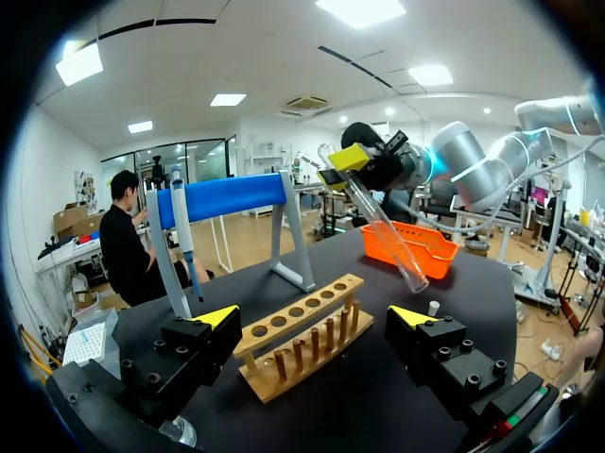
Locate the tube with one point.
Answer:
(389,241)

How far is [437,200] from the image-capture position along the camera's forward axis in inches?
109.65

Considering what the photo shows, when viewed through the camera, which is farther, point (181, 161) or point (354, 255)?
point (181, 161)

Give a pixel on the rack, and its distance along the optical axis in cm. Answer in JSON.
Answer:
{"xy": [302, 334], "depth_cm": 30.6}

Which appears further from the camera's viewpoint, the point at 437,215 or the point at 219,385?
the point at 437,215

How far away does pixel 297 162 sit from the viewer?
2.88m

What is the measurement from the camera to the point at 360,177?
271mm

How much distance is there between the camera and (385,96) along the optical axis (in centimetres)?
316.1

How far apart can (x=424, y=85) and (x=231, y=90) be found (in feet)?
10.91

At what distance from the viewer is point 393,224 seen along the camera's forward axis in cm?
65.3

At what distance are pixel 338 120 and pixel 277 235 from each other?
564.7cm

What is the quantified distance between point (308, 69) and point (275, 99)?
4.490ft

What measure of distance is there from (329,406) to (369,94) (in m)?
4.39

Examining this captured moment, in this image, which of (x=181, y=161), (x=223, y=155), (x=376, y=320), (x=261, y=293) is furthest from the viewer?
(x=223, y=155)

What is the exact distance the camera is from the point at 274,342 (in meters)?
0.31

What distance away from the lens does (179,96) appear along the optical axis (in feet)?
7.15

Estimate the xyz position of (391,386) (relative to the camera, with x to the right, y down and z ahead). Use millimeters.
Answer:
(110, 210, 206)

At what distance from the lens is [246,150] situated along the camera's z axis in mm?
4354

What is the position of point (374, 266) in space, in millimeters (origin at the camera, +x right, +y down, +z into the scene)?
(177, 87, 553)
